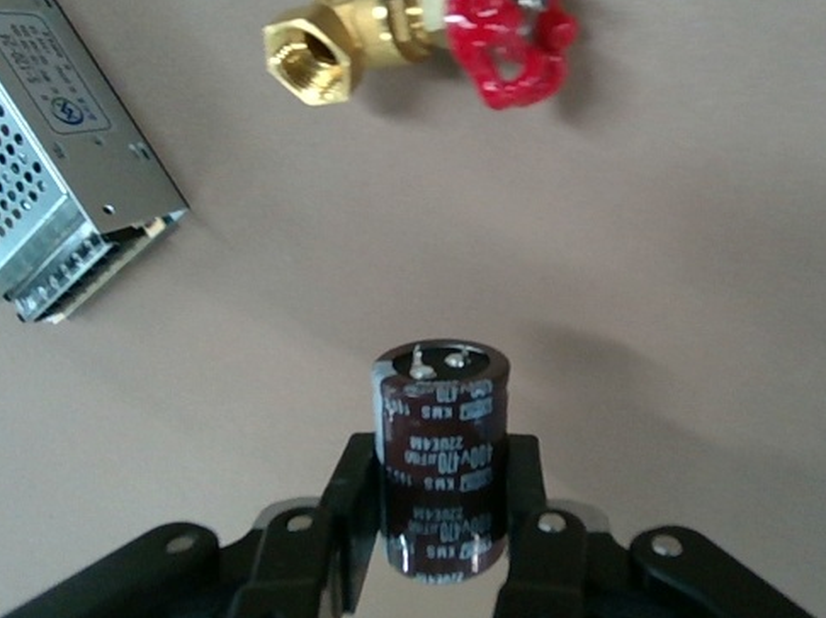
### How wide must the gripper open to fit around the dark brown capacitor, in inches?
Somewhere near 1.1 in.

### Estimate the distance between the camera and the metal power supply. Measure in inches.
8.2 in or so.

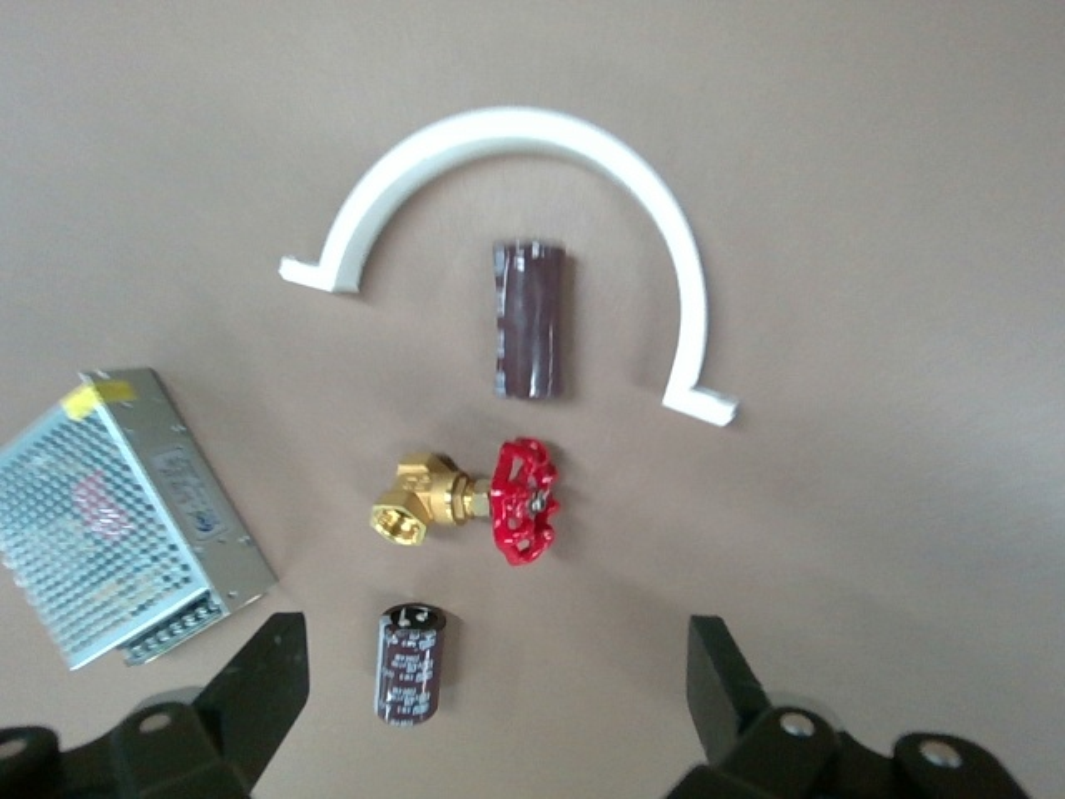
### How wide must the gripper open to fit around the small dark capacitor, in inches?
Somewhere near 1.2 in.

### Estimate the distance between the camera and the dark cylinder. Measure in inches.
10.0 in or so.

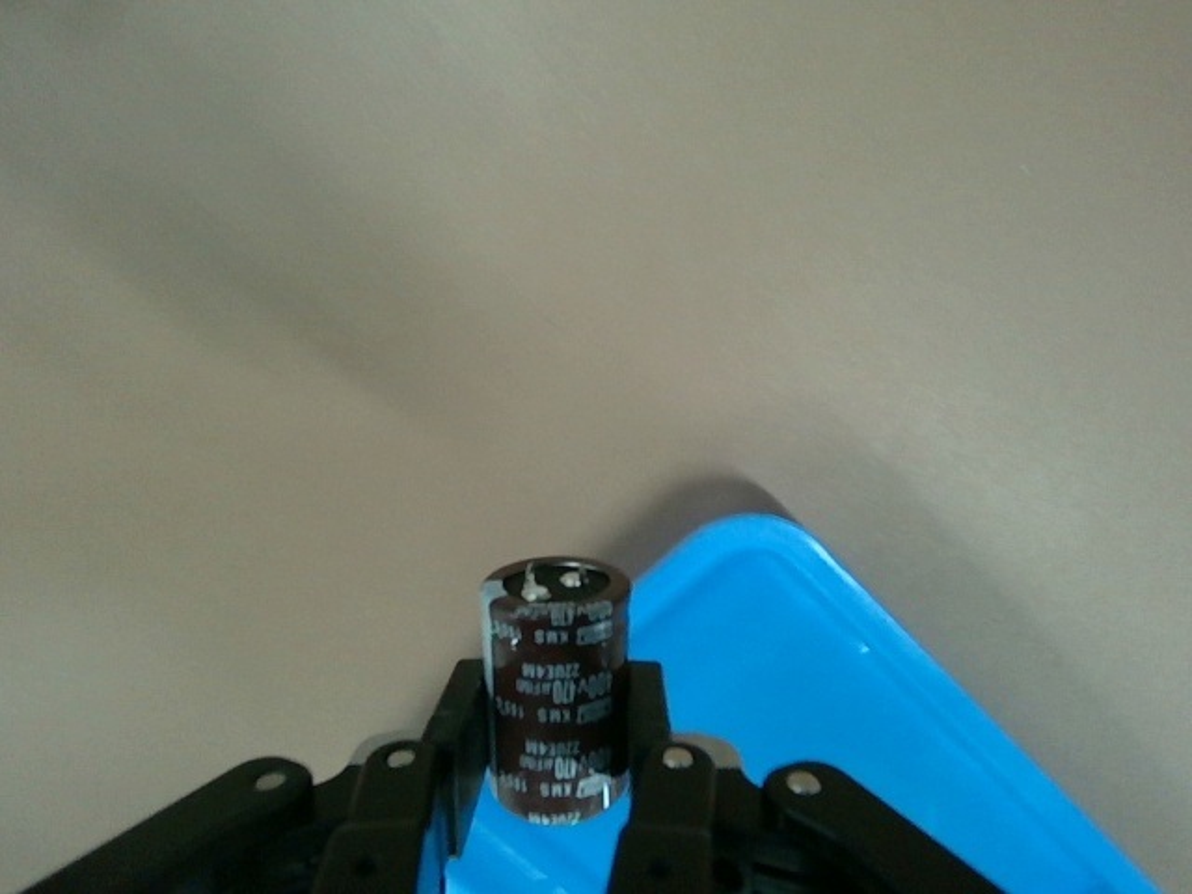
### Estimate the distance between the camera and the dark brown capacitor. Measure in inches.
5.4 in or so.

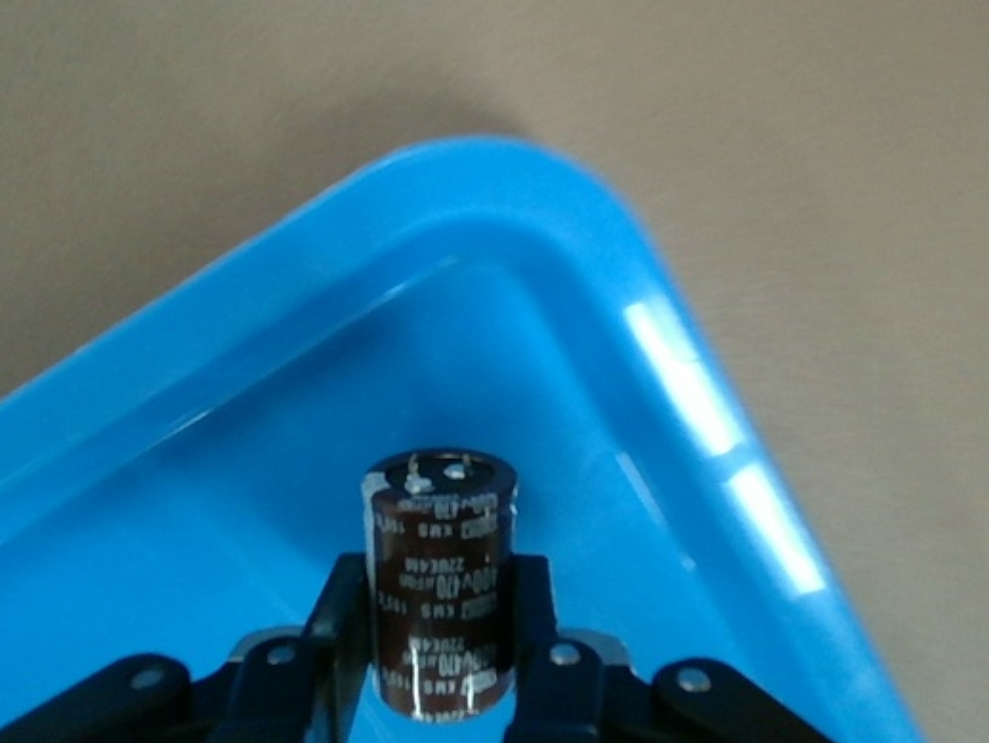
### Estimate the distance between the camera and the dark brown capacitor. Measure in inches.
5.3 in or so.

